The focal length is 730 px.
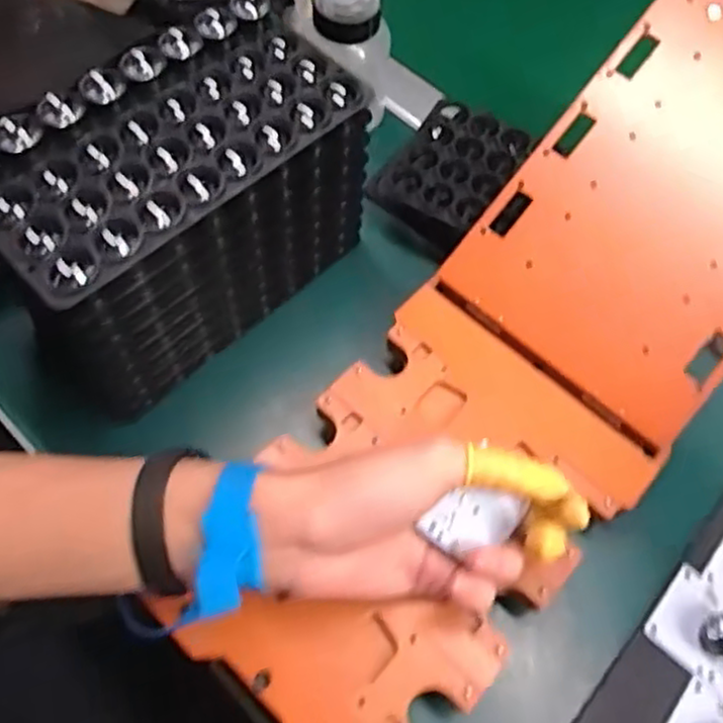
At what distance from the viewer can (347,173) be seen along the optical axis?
16.66 inches

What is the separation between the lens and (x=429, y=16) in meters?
0.913

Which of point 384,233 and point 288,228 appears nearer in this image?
point 288,228

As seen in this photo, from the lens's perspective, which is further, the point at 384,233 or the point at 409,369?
the point at 384,233

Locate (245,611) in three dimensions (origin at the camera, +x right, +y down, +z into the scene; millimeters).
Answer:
(-55, 117, 363)

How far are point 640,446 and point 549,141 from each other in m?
0.183

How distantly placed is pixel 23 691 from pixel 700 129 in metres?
0.595

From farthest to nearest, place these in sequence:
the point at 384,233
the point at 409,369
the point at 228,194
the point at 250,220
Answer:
the point at 384,233
the point at 409,369
the point at 250,220
the point at 228,194

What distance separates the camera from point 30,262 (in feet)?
1.057

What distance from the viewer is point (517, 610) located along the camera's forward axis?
40.7 cm

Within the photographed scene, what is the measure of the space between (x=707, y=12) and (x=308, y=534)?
36.5 centimetres

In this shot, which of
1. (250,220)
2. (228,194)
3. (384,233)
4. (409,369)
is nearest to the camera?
(228,194)

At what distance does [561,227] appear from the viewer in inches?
16.39

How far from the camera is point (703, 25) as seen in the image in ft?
1.320

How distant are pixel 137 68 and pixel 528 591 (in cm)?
32.8

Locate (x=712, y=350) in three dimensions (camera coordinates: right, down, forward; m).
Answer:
(0.190, -0.008, 0.388)

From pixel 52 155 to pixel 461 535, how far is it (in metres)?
0.264

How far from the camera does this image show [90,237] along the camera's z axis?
12.95 inches

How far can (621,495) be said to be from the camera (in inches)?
15.51

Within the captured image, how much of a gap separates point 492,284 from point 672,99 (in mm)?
150

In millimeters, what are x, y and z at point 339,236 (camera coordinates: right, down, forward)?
(-14, -85, 476)

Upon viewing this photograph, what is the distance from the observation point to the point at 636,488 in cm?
39.4
